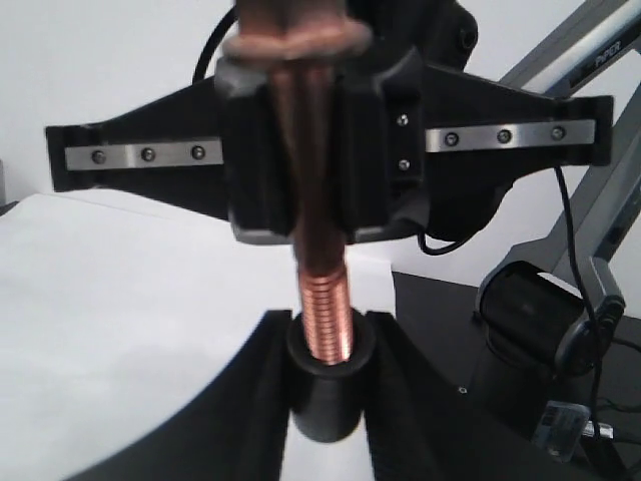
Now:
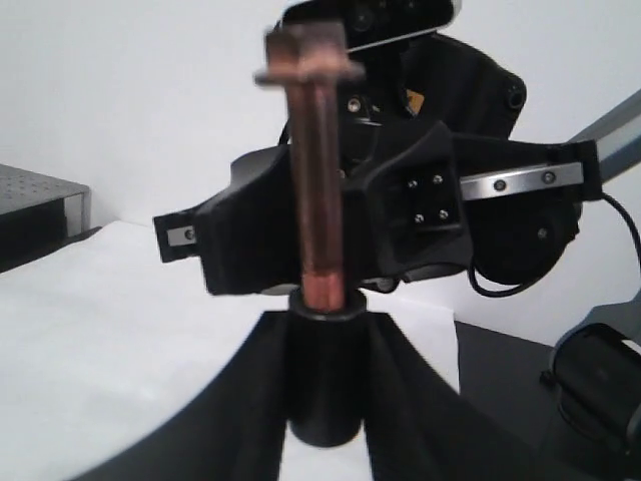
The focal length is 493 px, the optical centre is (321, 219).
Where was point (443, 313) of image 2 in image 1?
[381, 265]
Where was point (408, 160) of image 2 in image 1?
moved
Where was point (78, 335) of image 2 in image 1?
[3, 316]
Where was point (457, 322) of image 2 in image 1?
[394, 272]
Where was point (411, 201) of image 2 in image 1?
moved
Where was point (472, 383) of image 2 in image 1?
[411, 328]
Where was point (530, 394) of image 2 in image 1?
[467, 333]
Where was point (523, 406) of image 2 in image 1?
[461, 345]
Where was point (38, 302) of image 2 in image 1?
out of view
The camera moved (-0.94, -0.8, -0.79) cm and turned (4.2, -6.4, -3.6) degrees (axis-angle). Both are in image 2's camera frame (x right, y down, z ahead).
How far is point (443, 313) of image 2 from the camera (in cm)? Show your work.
In image 1: (381, 265)
Lens distortion: small
With the camera's turn undone = (381, 265) rotated by (-4.2, 6.4, 3.6) degrees = (434, 309)
Shift in x = 434 - 443 = -9 px, too small to triangulate
Depth ≈ 77.1 cm
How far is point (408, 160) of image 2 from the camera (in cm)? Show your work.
In image 1: it moved, so can't triangulate
Depth ≈ 15.5 cm
